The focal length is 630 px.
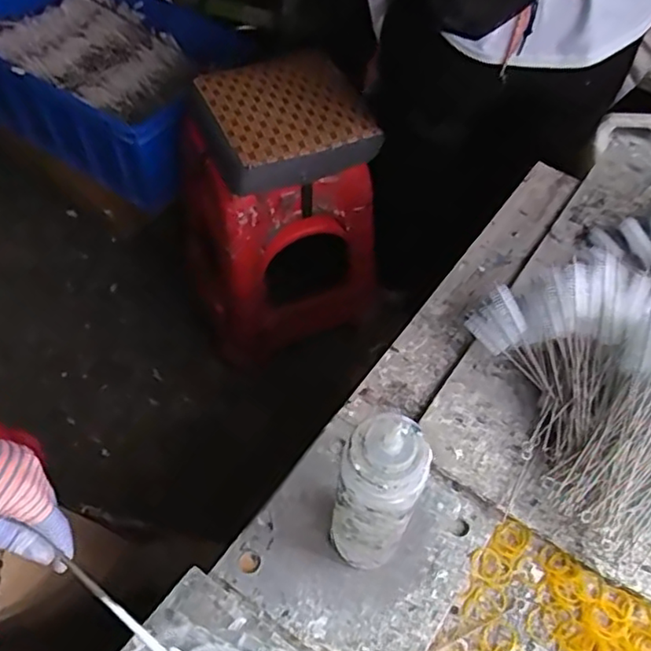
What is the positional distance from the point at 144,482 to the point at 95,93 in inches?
32.39

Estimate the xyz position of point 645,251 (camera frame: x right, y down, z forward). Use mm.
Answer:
(358, -82, 694)

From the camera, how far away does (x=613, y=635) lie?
51.8cm

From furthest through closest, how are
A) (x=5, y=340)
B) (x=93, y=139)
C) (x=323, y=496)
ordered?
(x=5, y=340) → (x=93, y=139) → (x=323, y=496)

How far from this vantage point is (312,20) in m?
1.250

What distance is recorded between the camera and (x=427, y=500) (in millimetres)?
591

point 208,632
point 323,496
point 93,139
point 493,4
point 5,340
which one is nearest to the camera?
point 208,632

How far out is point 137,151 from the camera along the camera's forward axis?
4.098 feet

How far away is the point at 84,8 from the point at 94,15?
2.5 centimetres

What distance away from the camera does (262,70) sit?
1.136 meters

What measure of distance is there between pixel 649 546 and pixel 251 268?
0.840m

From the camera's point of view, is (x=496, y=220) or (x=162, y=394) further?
(x=162, y=394)

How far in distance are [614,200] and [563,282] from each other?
246 mm

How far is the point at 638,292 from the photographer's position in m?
0.572

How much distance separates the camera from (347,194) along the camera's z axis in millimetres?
1155

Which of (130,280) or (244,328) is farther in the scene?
(130,280)

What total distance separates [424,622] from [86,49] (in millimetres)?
1356

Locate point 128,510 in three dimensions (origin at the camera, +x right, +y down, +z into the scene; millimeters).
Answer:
(-391, 368, 1248)

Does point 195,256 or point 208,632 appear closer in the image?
point 208,632

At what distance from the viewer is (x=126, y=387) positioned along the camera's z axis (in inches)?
54.95

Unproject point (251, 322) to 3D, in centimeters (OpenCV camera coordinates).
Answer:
(-15.7, -0.5, 133.5)

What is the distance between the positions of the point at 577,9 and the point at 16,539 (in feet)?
2.457

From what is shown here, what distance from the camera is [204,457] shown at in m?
1.328
